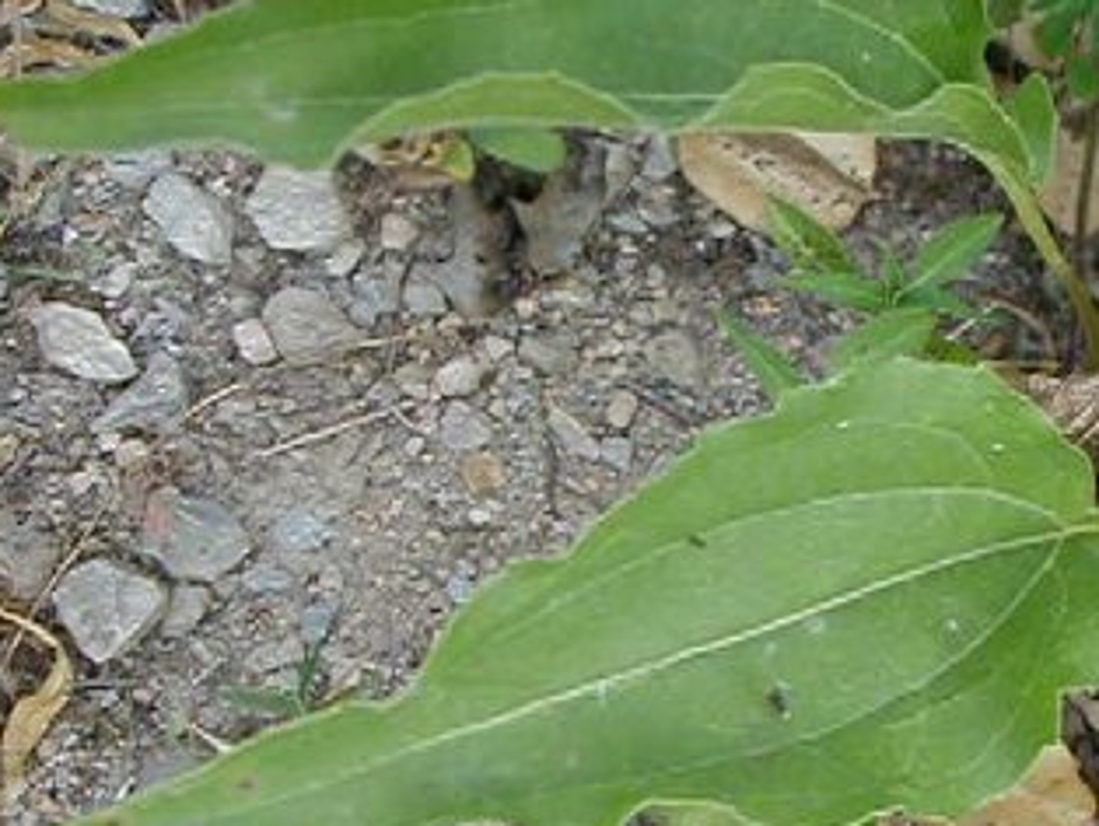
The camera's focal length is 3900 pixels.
A gripper closing on the small white stone near (82, 344) needs an opening of about 1.1cm.
Edge to edge, the pebble near (106, 607) spans 1.6cm.
The picture puts the lance-shaped leaf near (719, 656) at a depth of 52.4cm.
The camera is separated from the small white stone near (82, 344) by 65.9cm.
